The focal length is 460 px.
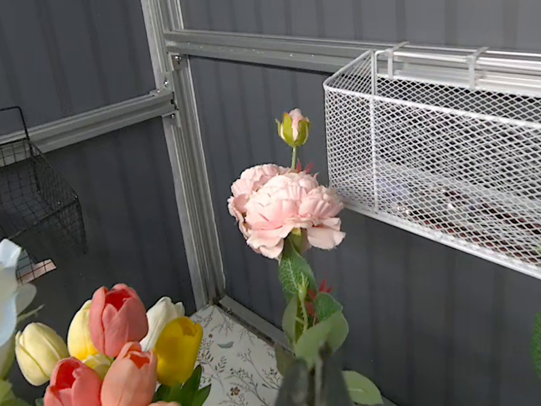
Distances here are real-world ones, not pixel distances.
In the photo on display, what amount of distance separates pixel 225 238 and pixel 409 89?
506 mm

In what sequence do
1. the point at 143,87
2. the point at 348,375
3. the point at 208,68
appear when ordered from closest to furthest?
the point at 348,375
the point at 208,68
the point at 143,87

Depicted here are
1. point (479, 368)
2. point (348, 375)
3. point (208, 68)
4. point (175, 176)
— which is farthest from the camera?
point (175, 176)

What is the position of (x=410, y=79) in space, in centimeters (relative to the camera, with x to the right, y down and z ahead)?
(13.8, -11.4, 42.5)

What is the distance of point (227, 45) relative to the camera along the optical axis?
630 mm

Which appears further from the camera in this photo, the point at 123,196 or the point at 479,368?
the point at 123,196

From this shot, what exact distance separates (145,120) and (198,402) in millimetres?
481

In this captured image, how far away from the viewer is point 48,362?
390mm

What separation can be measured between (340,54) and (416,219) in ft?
0.689

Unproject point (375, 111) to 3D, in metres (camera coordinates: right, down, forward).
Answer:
(0.087, -0.071, 0.361)

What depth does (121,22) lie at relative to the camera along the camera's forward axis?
710 mm

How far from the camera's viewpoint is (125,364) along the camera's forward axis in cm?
31.4

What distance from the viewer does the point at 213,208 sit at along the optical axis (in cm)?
85.4

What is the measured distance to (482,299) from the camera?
1.662 feet

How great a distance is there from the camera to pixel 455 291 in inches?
20.83

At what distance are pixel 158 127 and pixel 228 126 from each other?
140 millimetres

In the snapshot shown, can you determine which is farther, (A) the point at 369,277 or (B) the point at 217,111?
(B) the point at 217,111

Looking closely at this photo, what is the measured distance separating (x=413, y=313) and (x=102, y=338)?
39.8 cm

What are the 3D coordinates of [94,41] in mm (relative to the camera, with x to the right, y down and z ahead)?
(-261, -230, 692)

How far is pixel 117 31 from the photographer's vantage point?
2.330 feet

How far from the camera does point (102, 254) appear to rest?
79.0cm

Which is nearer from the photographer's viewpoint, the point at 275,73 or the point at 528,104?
the point at 528,104

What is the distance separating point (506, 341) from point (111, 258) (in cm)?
59.9
